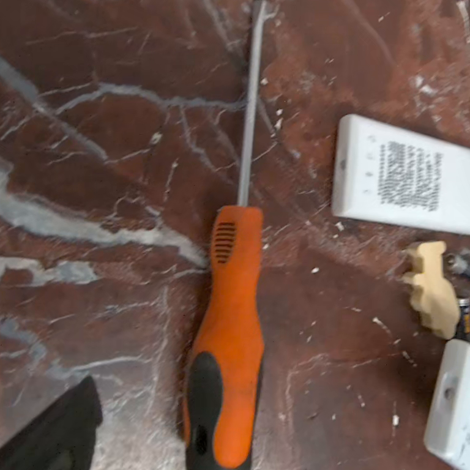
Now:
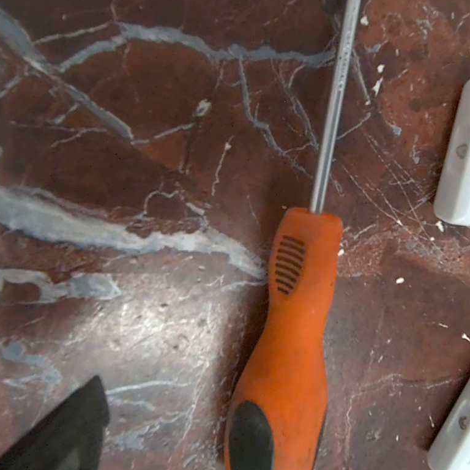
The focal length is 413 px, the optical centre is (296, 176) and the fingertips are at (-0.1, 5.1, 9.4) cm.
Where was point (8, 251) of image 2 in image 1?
[10, 243]
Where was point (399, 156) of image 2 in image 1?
[301, 173]
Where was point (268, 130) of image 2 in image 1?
[203, 153]
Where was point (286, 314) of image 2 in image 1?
[225, 279]
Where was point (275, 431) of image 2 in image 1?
[222, 367]
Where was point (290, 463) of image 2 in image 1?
[236, 393]
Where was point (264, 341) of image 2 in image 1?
[209, 309]
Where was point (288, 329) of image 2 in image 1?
[227, 290]
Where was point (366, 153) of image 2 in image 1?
[276, 170]
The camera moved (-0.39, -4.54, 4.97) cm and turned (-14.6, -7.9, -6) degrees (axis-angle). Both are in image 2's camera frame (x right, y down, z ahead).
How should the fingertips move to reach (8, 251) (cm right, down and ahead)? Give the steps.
Match in image 1: (10, 243)
Lens distortion: small
With the camera's turn undone = (10, 243) rotated by (14.6, 7.9, 6) degrees = (88, 111)
Disparity in y = 111 - 251 = -140 px
Pixels from centre = 111 - 176 = -65 px
Depth = (focal length * move down - pixels from centre * move ahead) / disparity = (413 * (-4.54) - (-65) * 4.97) / (-140) = (-1875.02 - (-323.05)) / (-140) = -1551.97 / (-140) = 11.1 cm
Right of the camera = (x - centre x) * depth / focal length = (8 - 296) * 11.1 / 413 = -7.7 cm
Down from the camera = (y - centre y) * depth / focal length = (251 - 176) * 11.1 / 413 = 2.0 cm
From the fingertips = (right, down, depth) - fingertips = (-7.7, 2.0, 11.1) - (-0.1, 5.1, 9.4) = (-7.6, -3.1, 1.7) cm
Between the fingers? no
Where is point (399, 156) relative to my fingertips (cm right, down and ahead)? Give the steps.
Match in image 1: (301, 173)
Lens distortion: small
With the camera's turn undone = (301, 173) rotated by (14.6, 7.9, 6) degrees = (366, 68)
Disparity in y = 68 - 156 = -88 px
Pixels from centre = 68 - 176 = -108 px
Depth = (focal length * move down - pixels from centre * move ahead) / disparity = (413 * (-4.54) - (-108) * 4.97) / (-88) = (-1875.02 - (-536.76)) / (-88) = -1338.26 / (-88) = 15.2 cm
Right of the camera = (x - centre x) * depth / focal length = (399 - 296) * 15.2 / 413 = 3.8 cm
Down from the camera = (y - centre y) * depth / focal length = (156 - 176) * 15.2 / 413 = -0.7 cm
From the fingertips = (right, down, depth) - fingertips = (3.8, -0.7, 15.2) - (-0.1, 5.1, 9.4) = (3.9, -5.8, 5.8) cm
Between the fingers? no
